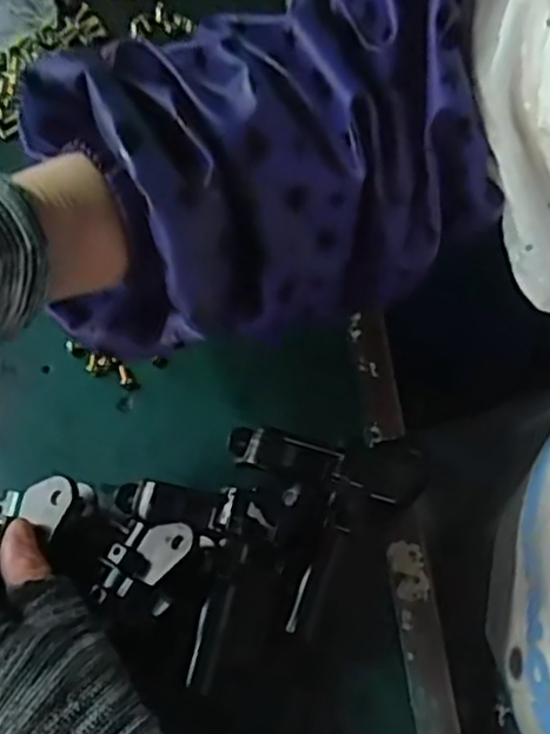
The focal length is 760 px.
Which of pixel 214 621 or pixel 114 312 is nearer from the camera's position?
pixel 114 312

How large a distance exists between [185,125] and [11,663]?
18.5 centimetres

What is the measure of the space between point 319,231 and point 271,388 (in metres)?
0.136

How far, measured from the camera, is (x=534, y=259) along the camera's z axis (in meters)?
0.295

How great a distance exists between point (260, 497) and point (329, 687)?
0.091m

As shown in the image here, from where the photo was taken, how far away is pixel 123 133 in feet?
0.721

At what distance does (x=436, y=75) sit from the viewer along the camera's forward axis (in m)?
0.258

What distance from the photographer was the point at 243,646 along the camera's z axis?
322 mm

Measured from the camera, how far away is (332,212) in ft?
0.871

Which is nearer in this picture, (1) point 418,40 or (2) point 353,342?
(1) point 418,40

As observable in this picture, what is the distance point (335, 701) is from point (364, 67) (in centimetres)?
25.3

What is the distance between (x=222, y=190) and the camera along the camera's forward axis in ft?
0.775

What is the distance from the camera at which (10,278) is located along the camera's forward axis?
0.218m

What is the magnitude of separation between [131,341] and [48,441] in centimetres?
13.7

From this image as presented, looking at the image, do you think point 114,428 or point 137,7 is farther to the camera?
point 137,7

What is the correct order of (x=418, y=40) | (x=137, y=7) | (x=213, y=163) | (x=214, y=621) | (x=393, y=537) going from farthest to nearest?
(x=137, y=7)
(x=393, y=537)
(x=214, y=621)
(x=418, y=40)
(x=213, y=163)

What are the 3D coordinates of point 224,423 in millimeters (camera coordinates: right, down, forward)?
(-27, 30, 388)

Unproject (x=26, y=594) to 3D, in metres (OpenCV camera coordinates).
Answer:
(-0.094, 0.086, 0.274)

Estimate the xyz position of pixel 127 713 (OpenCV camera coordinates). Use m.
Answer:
(-0.052, 0.123, 0.255)

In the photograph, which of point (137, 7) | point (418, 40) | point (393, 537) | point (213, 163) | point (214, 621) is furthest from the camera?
point (137, 7)

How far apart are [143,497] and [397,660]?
0.137 meters

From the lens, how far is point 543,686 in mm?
265

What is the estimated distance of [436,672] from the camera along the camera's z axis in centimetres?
33.7
